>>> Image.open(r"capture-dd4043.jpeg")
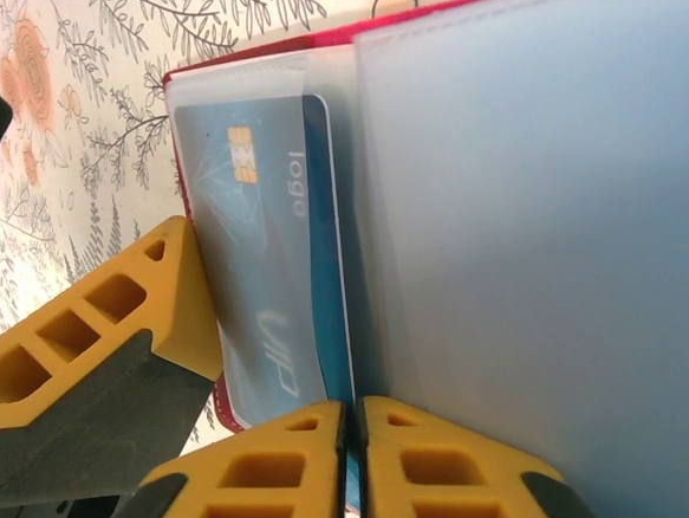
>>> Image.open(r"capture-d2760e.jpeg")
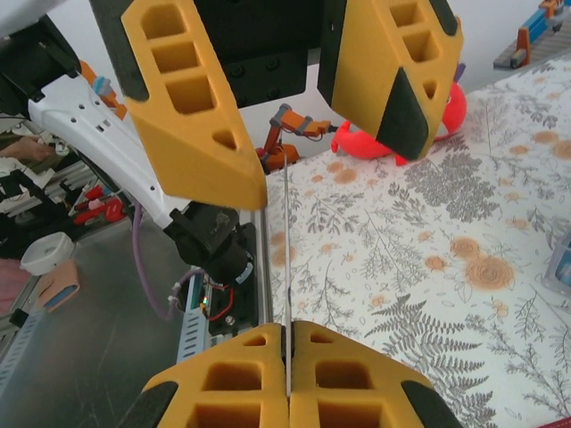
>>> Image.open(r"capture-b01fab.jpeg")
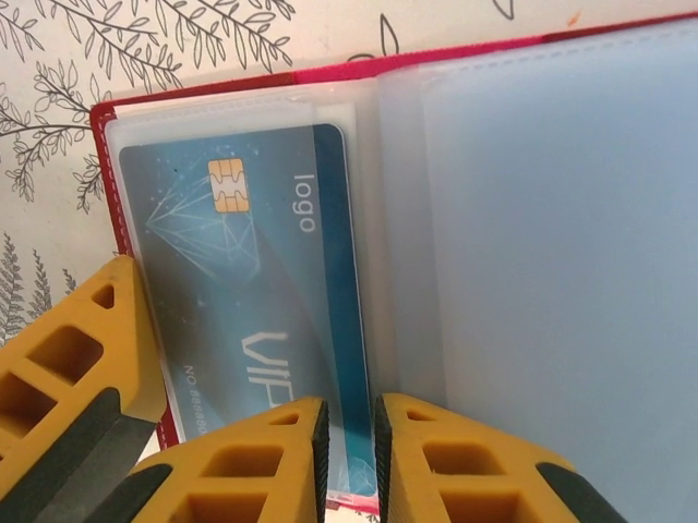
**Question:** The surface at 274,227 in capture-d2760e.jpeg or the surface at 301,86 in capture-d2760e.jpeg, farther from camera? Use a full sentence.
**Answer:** In terms of distance to the camera, between the surface at 274,227 in capture-d2760e.jpeg and the surface at 301,86 in capture-d2760e.jpeg the larger belongs to the surface at 274,227 in capture-d2760e.jpeg.

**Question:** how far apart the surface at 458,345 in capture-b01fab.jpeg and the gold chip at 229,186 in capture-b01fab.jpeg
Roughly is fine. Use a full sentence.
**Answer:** Measured point to point, the surface at 458,345 in capture-b01fab.jpeg and the gold chip at 229,186 in capture-b01fab.jpeg are 57 millimeters apart.

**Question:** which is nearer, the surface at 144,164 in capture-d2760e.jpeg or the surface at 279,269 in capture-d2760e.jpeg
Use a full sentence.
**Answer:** For the surface at 144,164 in capture-d2760e.jpeg versus the surface at 279,269 in capture-d2760e.jpeg, closer to the camera is the surface at 144,164 in capture-d2760e.jpeg.

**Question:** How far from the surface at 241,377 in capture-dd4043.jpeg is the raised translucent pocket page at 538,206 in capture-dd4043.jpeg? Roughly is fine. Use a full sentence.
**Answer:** The distance separating the raised translucent pocket page at 538,206 in capture-dd4043.jpeg and the surface at 241,377 in capture-dd4043.jpeg is roughly 90 millimeters.

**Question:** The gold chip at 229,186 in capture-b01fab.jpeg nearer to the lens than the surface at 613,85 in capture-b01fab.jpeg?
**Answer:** no

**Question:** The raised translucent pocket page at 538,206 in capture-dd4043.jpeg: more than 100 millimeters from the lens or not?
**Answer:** no

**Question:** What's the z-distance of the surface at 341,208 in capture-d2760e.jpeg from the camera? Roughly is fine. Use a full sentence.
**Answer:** The surface at 341,208 in capture-d2760e.jpeg sits 550 millimeters from the camera.

